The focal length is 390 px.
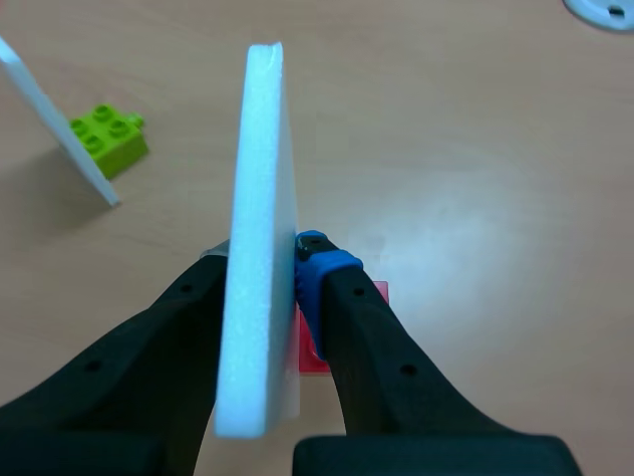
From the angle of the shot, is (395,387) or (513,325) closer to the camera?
(395,387)

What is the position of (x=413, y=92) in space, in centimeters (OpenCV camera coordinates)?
(6.7, -10.0, 27.0)

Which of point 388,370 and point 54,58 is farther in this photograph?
point 54,58

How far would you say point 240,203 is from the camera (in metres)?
0.08

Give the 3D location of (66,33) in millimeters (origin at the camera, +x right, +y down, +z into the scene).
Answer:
(-183, -149, 285)

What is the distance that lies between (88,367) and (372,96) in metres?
0.25

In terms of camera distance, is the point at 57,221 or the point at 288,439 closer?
the point at 288,439

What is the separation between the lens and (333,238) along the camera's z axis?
220mm

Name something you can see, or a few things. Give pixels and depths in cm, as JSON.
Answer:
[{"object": "white card", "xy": [258, 250], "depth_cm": 7.5}, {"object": "green brick", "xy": [108, 142], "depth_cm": 22.1}]

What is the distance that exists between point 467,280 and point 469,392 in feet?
0.19

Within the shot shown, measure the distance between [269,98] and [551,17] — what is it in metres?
0.34

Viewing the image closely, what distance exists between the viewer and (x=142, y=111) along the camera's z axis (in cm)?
25.5

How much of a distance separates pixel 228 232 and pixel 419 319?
11.3 cm

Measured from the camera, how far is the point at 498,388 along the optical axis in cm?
18.7

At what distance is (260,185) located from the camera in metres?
0.08

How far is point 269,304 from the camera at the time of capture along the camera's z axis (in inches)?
2.82

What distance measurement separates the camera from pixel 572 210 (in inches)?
9.14

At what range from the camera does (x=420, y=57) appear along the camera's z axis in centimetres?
28.6
